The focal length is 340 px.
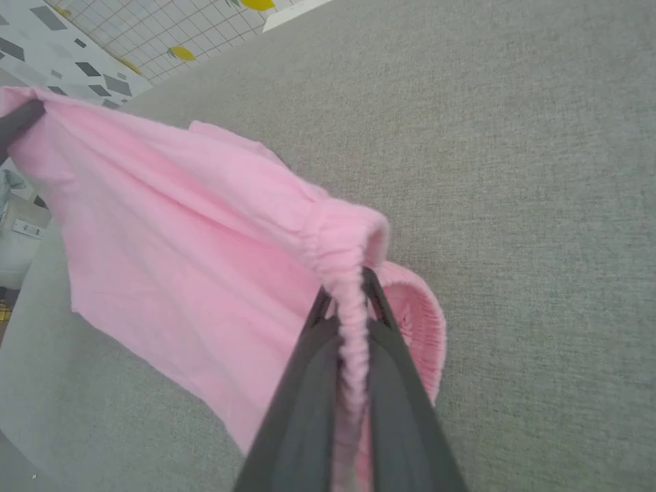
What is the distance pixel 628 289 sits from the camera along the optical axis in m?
0.120

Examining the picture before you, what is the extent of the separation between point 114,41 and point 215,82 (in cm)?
95.4

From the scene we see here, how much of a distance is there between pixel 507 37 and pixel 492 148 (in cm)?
7.7

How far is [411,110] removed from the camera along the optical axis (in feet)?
0.666

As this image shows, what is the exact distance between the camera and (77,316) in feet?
1.103

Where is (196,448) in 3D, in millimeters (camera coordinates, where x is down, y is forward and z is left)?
(126, 212, 81)

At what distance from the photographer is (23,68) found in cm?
121.9

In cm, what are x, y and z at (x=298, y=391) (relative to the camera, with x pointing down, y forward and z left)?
(2.8, 6.5, 0.5)

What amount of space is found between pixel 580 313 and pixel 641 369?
25 mm

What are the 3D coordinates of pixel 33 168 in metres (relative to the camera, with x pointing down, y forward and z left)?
(-0.046, 0.203, 0.176)

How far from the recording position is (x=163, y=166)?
172mm

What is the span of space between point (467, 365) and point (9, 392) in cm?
51.7

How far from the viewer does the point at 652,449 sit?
10.4 centimetres

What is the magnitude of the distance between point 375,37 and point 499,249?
0.635ft

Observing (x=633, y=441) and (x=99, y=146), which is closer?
(x=633, y=441)

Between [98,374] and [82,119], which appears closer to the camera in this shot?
[82,119]

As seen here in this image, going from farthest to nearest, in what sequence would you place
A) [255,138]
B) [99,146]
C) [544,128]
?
[255,138], [99,146], [544,128]

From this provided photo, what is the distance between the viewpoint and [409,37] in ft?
0.759

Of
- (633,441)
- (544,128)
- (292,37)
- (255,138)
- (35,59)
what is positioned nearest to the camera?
(633,441)

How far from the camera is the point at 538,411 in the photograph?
0.408 feet

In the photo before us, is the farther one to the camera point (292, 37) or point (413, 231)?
point (292, 37)

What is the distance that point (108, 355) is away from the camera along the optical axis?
286 millimetres

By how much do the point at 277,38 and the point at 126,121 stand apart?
0.217 meters
